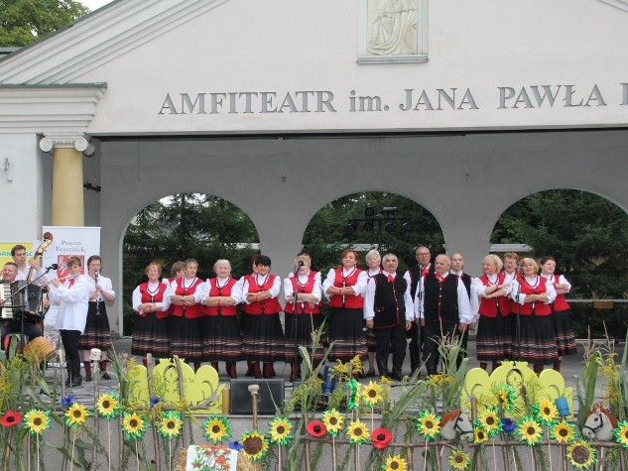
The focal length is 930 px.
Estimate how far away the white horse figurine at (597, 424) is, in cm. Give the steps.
Edge pixels: (598, 403), (599, 441)
Actual size ≈ 26.9 cm
Apparent size = √((599 - 598)² + (441 - 403)²) = 38 px
Distance from the camera = focal length · actual size / apparent size = 930 · 26.9 / 38 = 658.3 cm
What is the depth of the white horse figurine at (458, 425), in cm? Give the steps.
Edge pixels: (439, 425), (472, 425)
Actual size ≈ 23.3 cm
Apparent size = 472 - 439 = 33 px
Distance from the camera = focal length · actual size / apparent size = 930 · 23.3 / 33 = 656.6 cm
